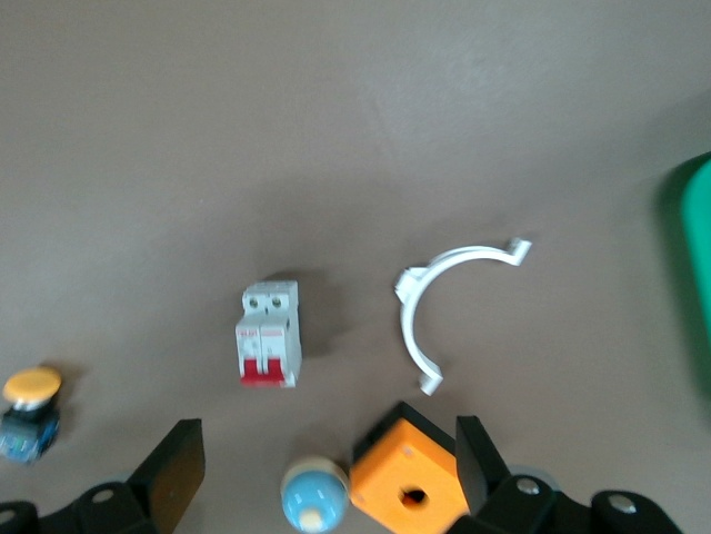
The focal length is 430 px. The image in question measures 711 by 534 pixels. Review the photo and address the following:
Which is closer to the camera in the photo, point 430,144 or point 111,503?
point 111,503

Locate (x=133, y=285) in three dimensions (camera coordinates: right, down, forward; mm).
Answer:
(-194, 14, 369)

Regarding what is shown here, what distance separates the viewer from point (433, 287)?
363 millimetres

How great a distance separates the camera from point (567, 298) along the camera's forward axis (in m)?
0.363

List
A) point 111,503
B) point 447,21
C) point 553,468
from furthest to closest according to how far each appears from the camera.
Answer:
point 553,468 → point 447,21 → point 111,503

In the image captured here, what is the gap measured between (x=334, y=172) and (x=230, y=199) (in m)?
0.088

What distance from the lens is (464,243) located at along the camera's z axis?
35.3 centimetres

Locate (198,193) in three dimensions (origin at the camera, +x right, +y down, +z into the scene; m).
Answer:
(-0.129, -0.061, 0.347)

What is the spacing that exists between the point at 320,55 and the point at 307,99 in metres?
0.033

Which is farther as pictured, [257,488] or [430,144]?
[257,488]

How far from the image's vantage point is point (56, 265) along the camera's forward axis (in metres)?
0.366

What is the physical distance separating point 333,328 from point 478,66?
0.780 ft

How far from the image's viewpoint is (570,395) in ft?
1.268

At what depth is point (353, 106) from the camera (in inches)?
12.86

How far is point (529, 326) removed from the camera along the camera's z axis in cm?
37.0

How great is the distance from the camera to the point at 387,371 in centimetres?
38.4

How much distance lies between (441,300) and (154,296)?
247 millimetres

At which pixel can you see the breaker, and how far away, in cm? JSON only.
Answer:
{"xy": [269, 335], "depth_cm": 31.4}
